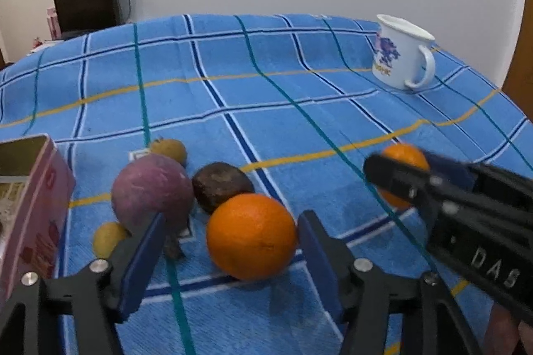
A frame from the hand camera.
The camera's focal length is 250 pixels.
Operator: Which is more close to camera, the purple fruit @ (153,182) or the blue checked cloth @ (218,83)?
Robot: purple fruit
Operator: Where along the depth axis is the white mug @ (402,44), counting from the camera, in cm? Just the number.
Robot: 27
Operator: Of the dark television @ (86,3) and the large orange @ (250,234), which one is farther from the camera?
Robot: dark television
Operator: I'm wondering whether the large orange @ (250,234) is less wide than 8 cm.
Robot: yes
